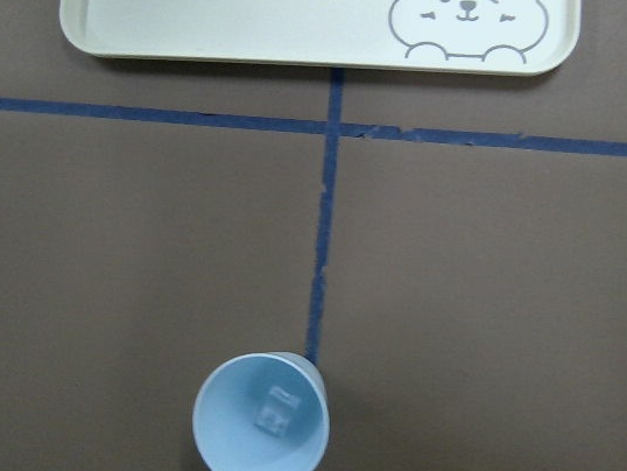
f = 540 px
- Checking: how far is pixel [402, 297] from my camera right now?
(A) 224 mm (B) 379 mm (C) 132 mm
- (B) 379 mm
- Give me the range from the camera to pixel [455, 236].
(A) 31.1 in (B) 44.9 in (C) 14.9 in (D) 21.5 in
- (C) 14.9 in
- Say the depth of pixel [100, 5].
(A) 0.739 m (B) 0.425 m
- (B) 0.425 m
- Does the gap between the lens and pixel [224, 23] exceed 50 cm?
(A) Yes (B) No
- (B) No
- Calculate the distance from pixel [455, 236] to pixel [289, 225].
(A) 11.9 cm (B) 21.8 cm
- (A) 11.9 cm
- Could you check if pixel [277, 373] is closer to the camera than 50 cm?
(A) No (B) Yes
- (B) Yes
